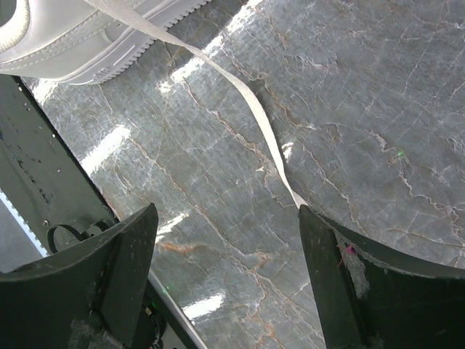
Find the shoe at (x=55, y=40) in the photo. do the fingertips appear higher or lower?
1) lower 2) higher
1
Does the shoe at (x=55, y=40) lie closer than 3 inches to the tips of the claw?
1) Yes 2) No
2
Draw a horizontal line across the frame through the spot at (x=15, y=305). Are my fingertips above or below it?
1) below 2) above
2
